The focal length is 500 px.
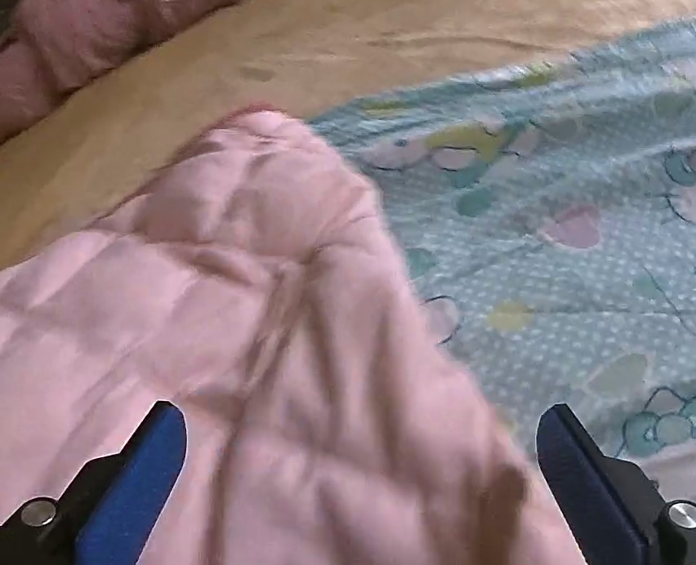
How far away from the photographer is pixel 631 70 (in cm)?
30.9

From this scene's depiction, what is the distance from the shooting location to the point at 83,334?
0.181 metres

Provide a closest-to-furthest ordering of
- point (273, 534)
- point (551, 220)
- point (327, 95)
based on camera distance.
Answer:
point (273, 534), point (551, 220), point (327, 95)

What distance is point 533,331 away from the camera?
0.682 feet

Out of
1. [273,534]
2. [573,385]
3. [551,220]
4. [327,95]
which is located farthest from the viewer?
[327,95]

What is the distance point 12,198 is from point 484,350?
769mm

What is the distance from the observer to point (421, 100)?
35.9cm

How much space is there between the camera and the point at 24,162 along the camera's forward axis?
0.782 m

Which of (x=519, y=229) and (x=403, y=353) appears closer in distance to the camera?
(x=403, y=353)

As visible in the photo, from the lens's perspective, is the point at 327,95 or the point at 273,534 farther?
the point at 327,95

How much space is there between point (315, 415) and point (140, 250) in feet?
0.408

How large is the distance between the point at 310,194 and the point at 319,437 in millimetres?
108

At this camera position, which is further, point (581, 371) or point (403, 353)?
point (581, 371)

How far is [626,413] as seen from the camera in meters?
0.166

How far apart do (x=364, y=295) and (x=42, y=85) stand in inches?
48.32

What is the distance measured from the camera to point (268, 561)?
115 millimetres

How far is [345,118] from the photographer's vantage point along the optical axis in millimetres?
380

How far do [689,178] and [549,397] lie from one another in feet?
0.509

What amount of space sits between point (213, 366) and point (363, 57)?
0.436 metres

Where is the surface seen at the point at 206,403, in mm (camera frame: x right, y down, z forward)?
(-46, 39, 154)

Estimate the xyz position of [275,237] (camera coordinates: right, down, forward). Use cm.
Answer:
(-2.9, -1.8, 19.9)

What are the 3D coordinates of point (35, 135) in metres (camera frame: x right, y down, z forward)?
(-0.683, -0.318, 0.907)

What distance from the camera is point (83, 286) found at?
0.201 metres
